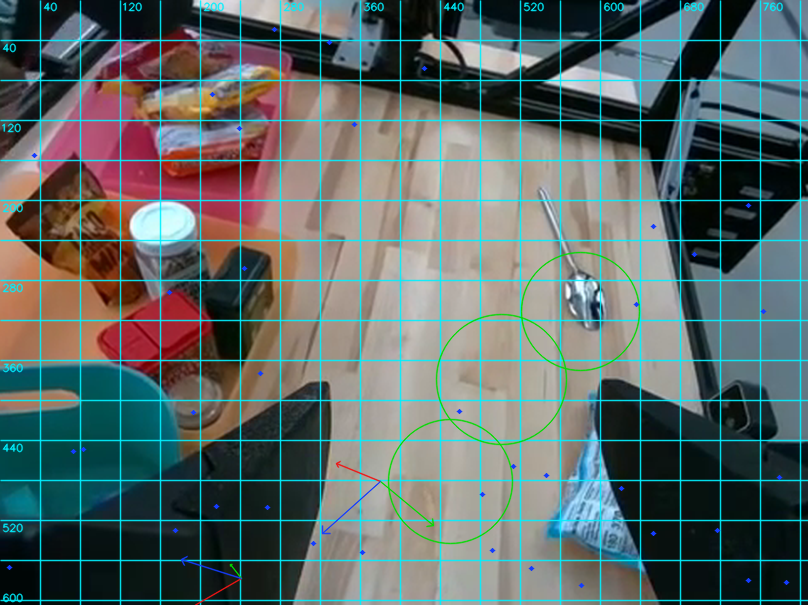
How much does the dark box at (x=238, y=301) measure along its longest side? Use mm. 79 mm
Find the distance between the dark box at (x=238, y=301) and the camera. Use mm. 393 mm
